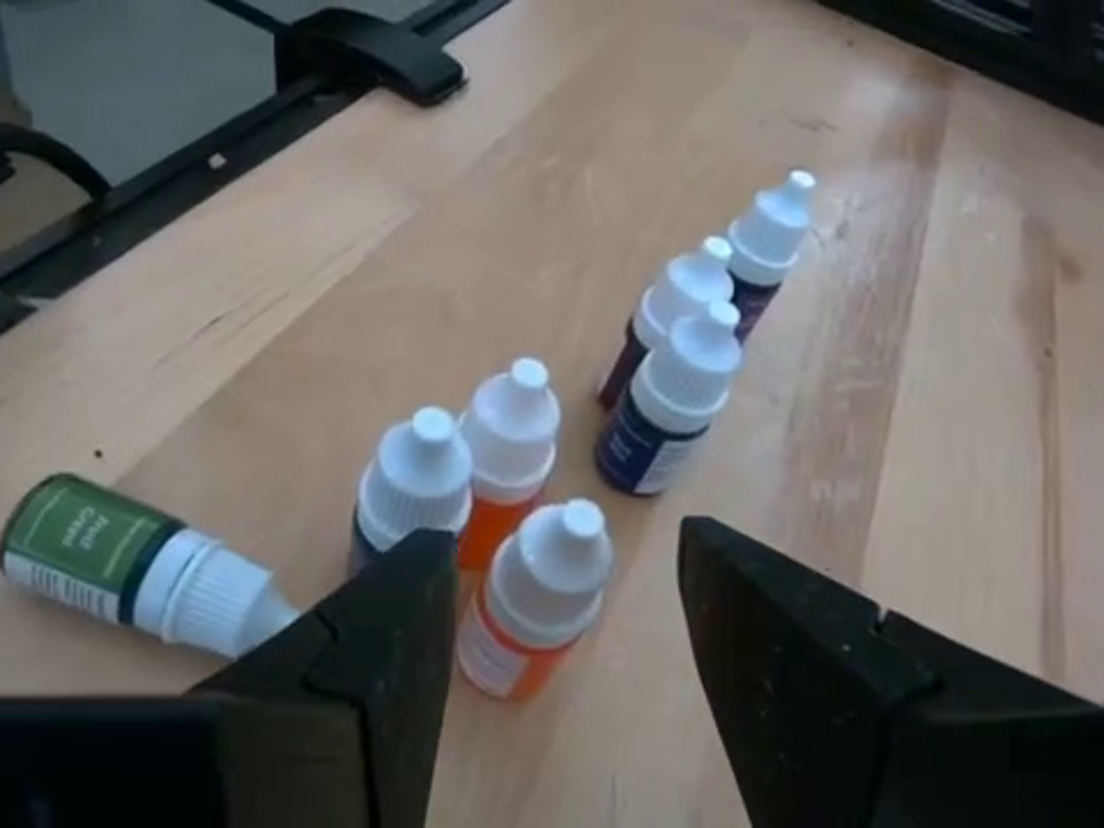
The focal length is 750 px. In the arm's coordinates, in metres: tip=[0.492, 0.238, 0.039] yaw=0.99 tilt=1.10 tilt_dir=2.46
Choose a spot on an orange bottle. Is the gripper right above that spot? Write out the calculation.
Orange bottle: at (530, 603)
Spot straight below the gripper: (569, 544)
Error right in the image ≈ -0.005 m
Error up in the image ≈ -0.008 m
Image right, in the arm's axes = (cos(yaw), sin(yaw)) = (cos(0.99), sin(0.99)) = (0.549, 0.836)
Image up, in the arm's axes = (-sin(yaw), cos(yaw)) = (-0.836, 0.549)
Move = error right × image right + error up × image up = -0.005 × (0.549, 0.836) + (-0.008) × (-0.836, 0.549) = (0.004, -0.009) m
Target = tip + move = (0.492, 0.238) + (0.004, -0.009) = (0.496, 0.229) m
Distance to move = √(0.004² + (-0.009)²) = 0.010 m
Lined up (within 0.02 m)? 0.010 < 0.02, so yes
